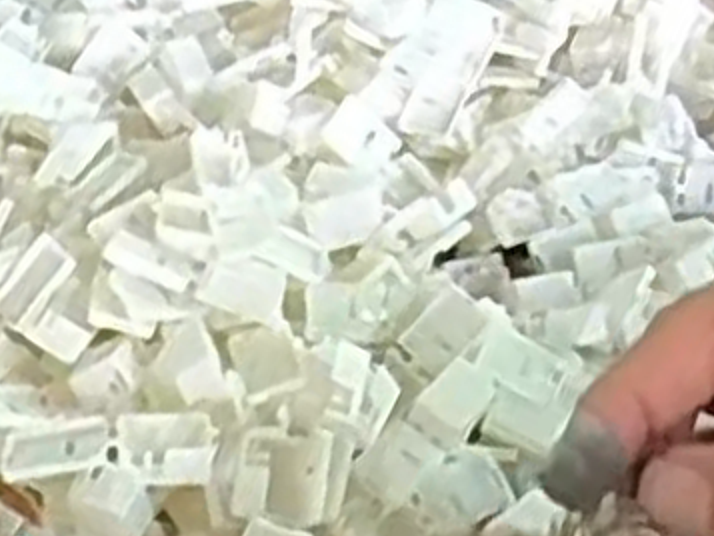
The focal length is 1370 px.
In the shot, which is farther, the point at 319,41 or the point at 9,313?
the point at 319,41

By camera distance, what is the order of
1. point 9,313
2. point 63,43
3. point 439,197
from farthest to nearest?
point 63,43 > point 439,197 > point 9,313

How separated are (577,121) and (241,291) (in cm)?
16.3

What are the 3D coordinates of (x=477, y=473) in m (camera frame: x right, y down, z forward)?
(0.037, 0.063, 0.427)

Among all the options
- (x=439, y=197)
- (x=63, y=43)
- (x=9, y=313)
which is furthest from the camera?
(x=63, y=43)

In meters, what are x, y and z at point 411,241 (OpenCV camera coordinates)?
(0.019, -0.010, 0.479)

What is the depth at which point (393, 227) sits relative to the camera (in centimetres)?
48.0

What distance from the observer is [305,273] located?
43.9cm

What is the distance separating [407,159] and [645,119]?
0.10 m

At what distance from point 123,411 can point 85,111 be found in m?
0.15

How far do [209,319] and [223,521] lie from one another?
63 millimetres

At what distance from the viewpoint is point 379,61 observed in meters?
0.50

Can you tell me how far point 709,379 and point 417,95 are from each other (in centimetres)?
26.0

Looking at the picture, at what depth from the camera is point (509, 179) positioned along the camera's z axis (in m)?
0.52

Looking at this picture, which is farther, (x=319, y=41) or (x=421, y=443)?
(x=319, y=41)

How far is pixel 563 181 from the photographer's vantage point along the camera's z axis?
51.4 centimetres

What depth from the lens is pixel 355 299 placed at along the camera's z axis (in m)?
0.45

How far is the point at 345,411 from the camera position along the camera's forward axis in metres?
0.41

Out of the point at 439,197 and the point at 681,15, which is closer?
the point at 439,197

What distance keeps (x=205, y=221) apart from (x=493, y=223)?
12.5 centimetres

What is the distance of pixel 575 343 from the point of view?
46.1 cm

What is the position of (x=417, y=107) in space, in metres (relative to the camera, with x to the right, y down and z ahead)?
(0.022, -0.060, 0.503)

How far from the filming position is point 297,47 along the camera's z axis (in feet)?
1.67
